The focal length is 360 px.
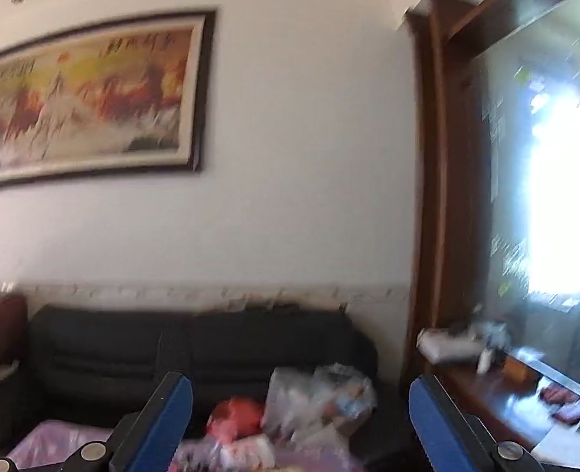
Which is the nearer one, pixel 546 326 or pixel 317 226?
pixel 546 326

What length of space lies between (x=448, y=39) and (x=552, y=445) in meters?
1.599

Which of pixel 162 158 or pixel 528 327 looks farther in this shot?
pixel 162 158

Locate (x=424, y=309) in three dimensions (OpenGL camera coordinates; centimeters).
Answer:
(66.2, -34.6, -165.8)

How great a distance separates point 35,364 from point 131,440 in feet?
6.648

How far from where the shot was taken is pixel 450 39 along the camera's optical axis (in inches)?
52.84

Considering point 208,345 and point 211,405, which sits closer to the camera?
point 211,405

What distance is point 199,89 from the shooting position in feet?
5.907

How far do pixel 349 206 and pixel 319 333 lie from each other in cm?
68.4

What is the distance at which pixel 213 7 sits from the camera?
1.785m

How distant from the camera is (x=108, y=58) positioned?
1742 millimetres

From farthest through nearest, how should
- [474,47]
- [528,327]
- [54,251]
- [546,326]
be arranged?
[54,251]
[474,47]
[528,327]
[546,326]

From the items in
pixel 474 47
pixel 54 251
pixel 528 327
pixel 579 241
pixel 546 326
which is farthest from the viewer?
pixel 54 251

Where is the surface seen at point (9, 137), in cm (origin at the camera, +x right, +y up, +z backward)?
(-174.6, 68.7, -170.1)

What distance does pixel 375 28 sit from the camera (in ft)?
6.140

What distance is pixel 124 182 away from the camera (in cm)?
179.7

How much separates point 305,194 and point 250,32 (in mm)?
994

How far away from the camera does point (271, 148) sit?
1.857 m

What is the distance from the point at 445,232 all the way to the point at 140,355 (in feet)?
4.990

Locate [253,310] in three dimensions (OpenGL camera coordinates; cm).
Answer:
(-18.9, -37.9, -180.7)

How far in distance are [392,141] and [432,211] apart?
503 millimetres

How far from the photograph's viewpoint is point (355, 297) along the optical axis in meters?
1.920

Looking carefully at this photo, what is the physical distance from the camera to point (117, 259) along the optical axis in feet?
5.953
